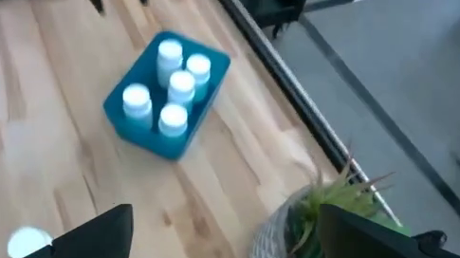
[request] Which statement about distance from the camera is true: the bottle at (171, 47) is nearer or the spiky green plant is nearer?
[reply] the spiky green plant is nearer
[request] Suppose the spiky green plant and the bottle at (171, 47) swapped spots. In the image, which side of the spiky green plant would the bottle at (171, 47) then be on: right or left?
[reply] right
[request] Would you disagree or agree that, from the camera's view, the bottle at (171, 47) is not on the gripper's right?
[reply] agree
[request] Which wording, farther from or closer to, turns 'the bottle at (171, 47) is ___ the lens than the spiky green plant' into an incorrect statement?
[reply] closer to
